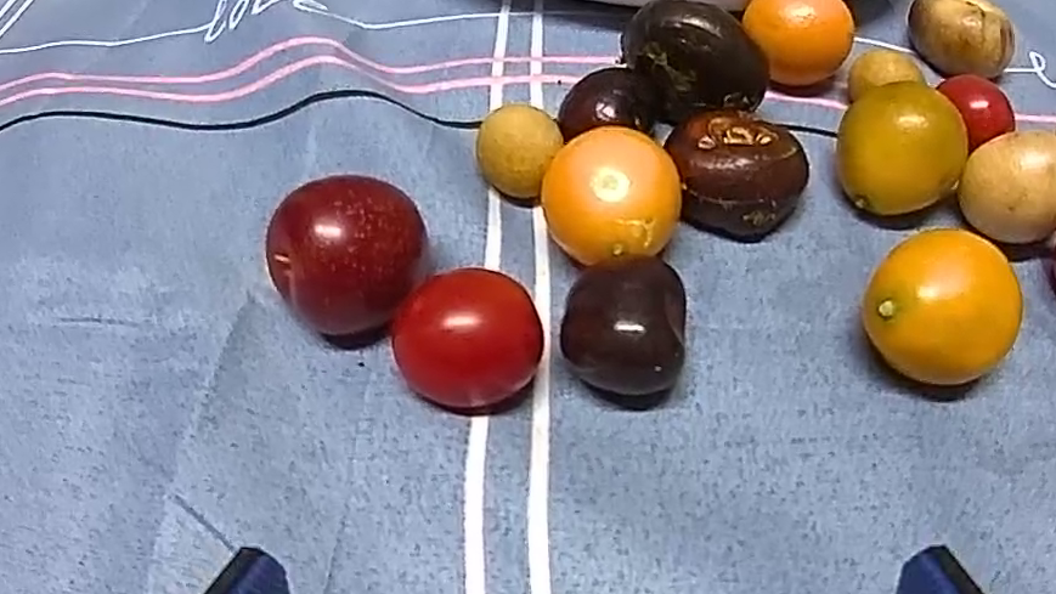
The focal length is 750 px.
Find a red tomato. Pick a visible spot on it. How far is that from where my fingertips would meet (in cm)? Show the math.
Where the fingertips would meet: pixel (587, 532), depth ≈ 13.1 cm
Red tomato: pixel (470, 327), depth ≈ 15.3 cm
Forward = object depth - fingertip depth = 15.3 - 13.1 = 2.2 cm
Right of the fingertips ≈ -2.4 cm
Down from the fingertips ≈ -3.7 cm
Straight-line distance = √(forward² + right² + down²) = √(2.2² + (-2.4)² + (-3.7)²) = 4.9 cm
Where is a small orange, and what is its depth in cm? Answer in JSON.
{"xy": [802, 24], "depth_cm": 22.8}
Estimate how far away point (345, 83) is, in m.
0.23
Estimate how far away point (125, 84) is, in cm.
25.3
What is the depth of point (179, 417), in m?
0.16
